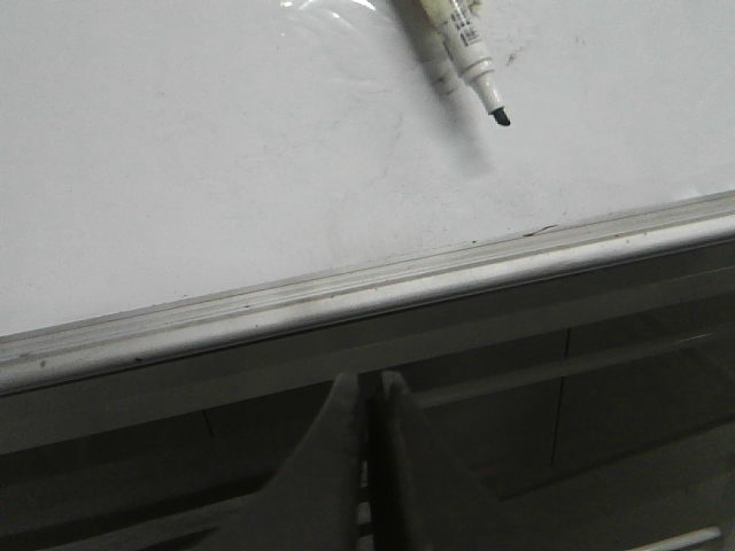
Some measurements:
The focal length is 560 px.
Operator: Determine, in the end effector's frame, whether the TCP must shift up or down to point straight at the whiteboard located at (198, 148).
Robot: up
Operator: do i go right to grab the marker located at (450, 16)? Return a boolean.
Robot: true
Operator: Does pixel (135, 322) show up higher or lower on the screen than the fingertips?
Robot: higher
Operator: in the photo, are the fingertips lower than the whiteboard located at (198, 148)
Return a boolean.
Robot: true
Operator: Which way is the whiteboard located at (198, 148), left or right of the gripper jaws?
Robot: left
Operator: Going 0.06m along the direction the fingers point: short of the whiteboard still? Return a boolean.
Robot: true
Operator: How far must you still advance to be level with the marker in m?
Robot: 0.143
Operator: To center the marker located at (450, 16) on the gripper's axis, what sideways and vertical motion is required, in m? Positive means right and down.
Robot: 0.035, -0.080
